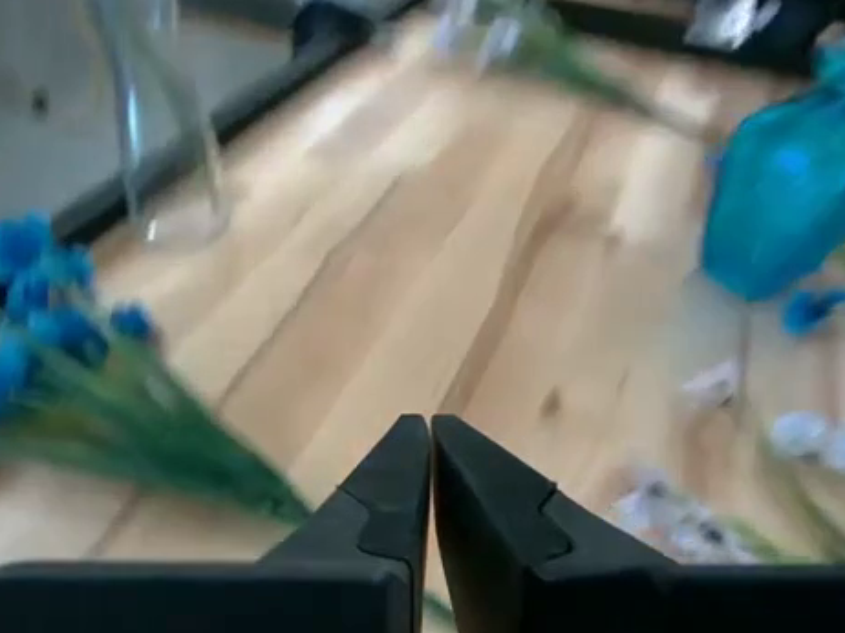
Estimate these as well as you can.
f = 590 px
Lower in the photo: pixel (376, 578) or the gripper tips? Pixel (376, 578).
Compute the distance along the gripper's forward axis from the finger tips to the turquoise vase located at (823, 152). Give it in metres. Approx. 0.197 m.
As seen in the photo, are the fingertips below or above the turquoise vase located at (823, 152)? Below.
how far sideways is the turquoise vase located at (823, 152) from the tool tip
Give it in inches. 8.0 in right.
